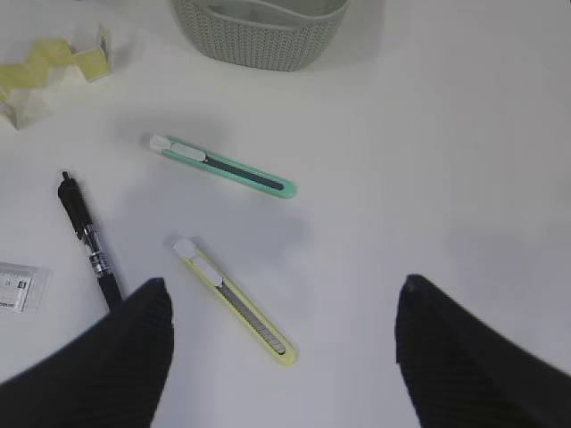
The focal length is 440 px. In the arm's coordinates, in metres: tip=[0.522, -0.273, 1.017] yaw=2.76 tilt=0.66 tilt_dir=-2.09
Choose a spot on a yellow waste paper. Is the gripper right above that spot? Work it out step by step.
Yellow waste paper: pixel (48, 53)
Spot straight below the gripper: (247, 294)
Offset right in the image: about -0.169 m
Offset up in the image: about 0.201 m
Image right, in the arm's axes = (cos(yaw), sin(yaw)) = (cos(2.76), sin(2.76)) = (-0.928, 0.372)
Image up, in the arm's axes = (-sin(yaw), cos(yaw)) = (-0.372, -0.928)
Move = offset right * image right + offset up * image up = -0.169 * (-0.928, 0.372) + 0.201 * (-0.372, -0.928) = (0.082, -0.249) m
Target = tip + move = (0.522, -0.273) + (0.082, -0.249) = (0.604, -0.522) m
Length of the move = sqrt(0.082^2 + (-0.249)^2) = 0.262 m
Lined up (within 0.02 m)? 0.262 >= 0.02, so no
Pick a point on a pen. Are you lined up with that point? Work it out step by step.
Pen: pixel (70, 195)
Spot straight below the gripper: (247, 294)
Offset right in the image: about -0.140 m
Offset up in the image: about 0.078 m
Image right, in the arm's axes = (cos(yaw), sin(yaw)) = (cos(2.76), sin(2.76)) = (-0.928, 0.372)
Image up, in the arm's axes = (-sin(yaw), cos(yaw)) = (-0.372, -0.928)
Move = offset right * image right + offset up * image up = -0.140 * (-0.928, 0.372) + 0.078 * (-0.372, -0.928) = (0.101, -0.124) m
Target = tip + move = (0.522, -0.273) + (0.101, -0.124) = (0.623, -0.397) m
Length of the move = sqrt(0.101^2 + (-0.124)^2) = 0.160 m
Lined up (within 0.02 m)? 0.160 >= 0.02, so no
